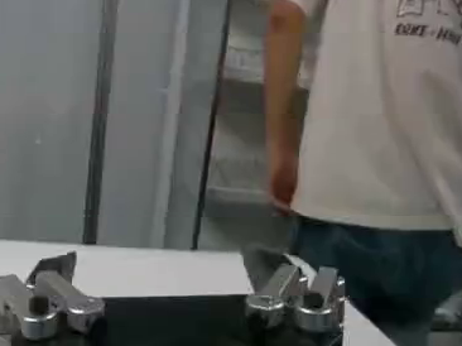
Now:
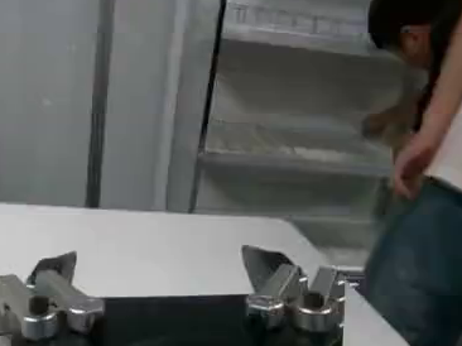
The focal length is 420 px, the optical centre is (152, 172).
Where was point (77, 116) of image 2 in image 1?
[76, 154]
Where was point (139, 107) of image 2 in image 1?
[138, 145]
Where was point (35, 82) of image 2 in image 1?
[35, 121]
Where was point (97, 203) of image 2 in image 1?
[95, 239]
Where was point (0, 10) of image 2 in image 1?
[3, 51]
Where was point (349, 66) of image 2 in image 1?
hidden
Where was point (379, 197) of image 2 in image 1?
hidden
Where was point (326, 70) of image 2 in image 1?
hidden
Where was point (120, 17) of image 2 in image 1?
[120, 57]
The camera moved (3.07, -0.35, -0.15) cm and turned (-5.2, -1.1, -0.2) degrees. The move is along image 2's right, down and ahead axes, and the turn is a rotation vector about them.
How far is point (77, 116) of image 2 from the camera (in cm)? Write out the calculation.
Same point in image 1: (76, 154)
Lens distortion: small
Without the rotation = (76, 154) rotated by (5.2, 1.1, 0.2) degrees = (84, 115)
Disparity in x = 84 - 77 = 7 px, too small to triangulate
Estimated depth ≈ 182.8 cm
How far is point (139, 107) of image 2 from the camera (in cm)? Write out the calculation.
Same point in image 1: (138, 145)
Lens distortion: small
Without the rotation = (138, 145) rotated by (5.2, 1.1, 0.2) degrees = (146, 106)
Disparity in x = 146 - 139 = 7 px, too small to triangulate
Estimated depth ≈ 183.2 cm
